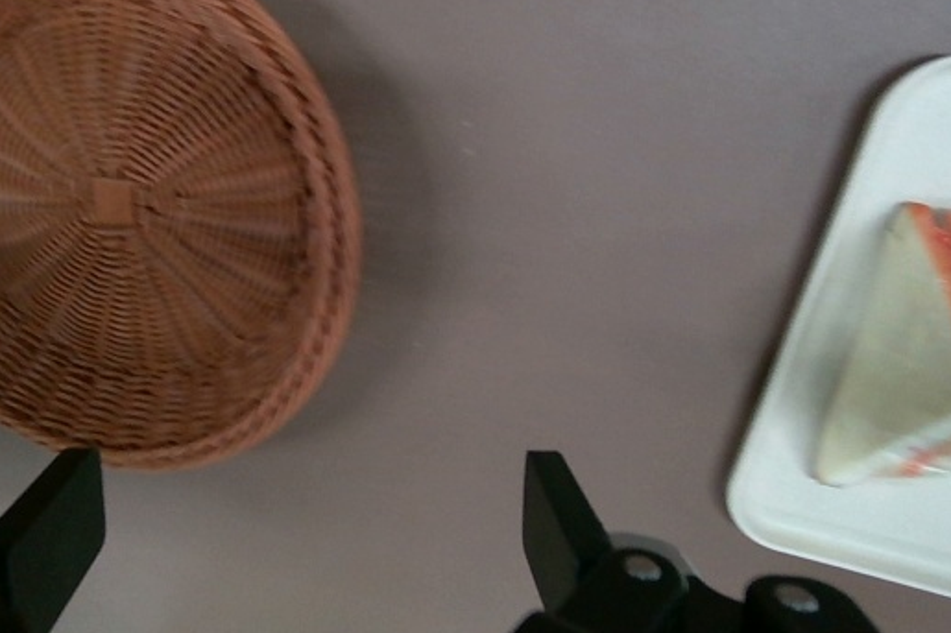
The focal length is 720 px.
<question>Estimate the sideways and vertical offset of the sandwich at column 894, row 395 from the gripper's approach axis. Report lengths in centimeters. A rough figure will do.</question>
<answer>Shift 24 cm right and 5 cm down.</answer>
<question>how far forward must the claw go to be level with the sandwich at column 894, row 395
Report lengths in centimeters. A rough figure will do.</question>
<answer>The sandwich at column 894, row 395 is 14 cm ahead.</answer>
